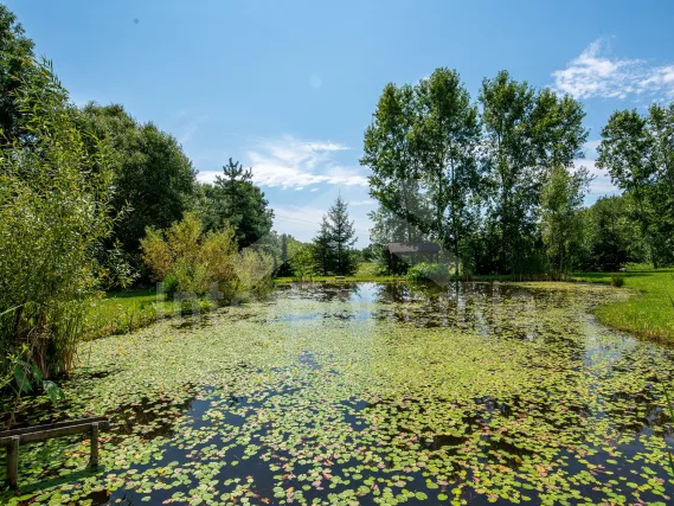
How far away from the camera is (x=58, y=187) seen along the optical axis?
4.82 metres

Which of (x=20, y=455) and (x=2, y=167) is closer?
(x=20, y=455)

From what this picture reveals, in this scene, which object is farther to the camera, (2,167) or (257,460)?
(2,167)

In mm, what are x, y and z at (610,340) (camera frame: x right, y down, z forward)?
(6106, 1950, 8078)

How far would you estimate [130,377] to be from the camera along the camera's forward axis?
6162mm

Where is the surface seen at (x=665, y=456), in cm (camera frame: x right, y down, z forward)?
(319, 198, 351)

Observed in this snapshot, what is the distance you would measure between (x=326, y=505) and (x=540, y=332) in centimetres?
796

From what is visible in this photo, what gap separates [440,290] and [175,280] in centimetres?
1237

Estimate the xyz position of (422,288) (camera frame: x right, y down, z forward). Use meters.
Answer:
(4.54, 1.87, 19.46)

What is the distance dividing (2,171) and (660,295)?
1813cm

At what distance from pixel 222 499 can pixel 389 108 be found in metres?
30.5

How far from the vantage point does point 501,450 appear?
371 centimetres

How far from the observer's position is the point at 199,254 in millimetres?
14284

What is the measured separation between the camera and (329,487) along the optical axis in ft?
10.5

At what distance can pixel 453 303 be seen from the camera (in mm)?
14570

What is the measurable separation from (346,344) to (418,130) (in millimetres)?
23562

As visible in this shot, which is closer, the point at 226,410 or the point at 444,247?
the point at 226,410

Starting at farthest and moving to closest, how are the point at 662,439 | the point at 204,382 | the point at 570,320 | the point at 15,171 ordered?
the point at 570,320
the point at 204,382
the point at 15,171
the point at 662,439

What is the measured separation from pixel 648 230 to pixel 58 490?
42.3 m

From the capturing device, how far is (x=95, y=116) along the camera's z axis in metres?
23.2

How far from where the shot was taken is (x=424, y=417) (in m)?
4.51

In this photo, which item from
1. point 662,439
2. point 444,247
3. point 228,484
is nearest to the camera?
point 228,484

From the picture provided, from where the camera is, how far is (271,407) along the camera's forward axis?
195 inches
